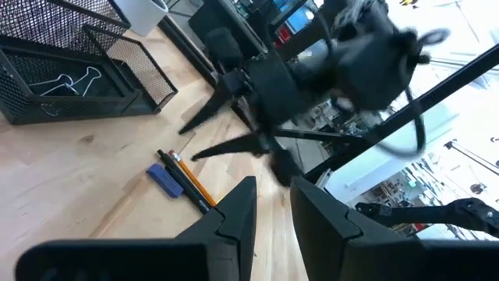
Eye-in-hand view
Q1. Sideways move to line up with the pencil at (175, 156), please.
[a] 12.2 cm to the left [b] 12.2 cm to the right
A1. [a] 12.2 cm to the left

Q2. how much to nudge the hand left or right for the small blue eraser
[a] 12.7 cm to the left [b] 12.7 cm to the right
A2. [a] 12.7 cm to the left

Q3. how far forward along the gripper's axis is the pencil at (175, 156) relative to the finger tips
[a] 43.8 cm [b] 24.4 cm
A3. [b] 24.4 cm

Q4. How much does the wrist need to advance for the fingertips to be even with the small blue eraser?
[a] 18.6 cm [b] 40.4 cm
A4. [a] 18.6 cm

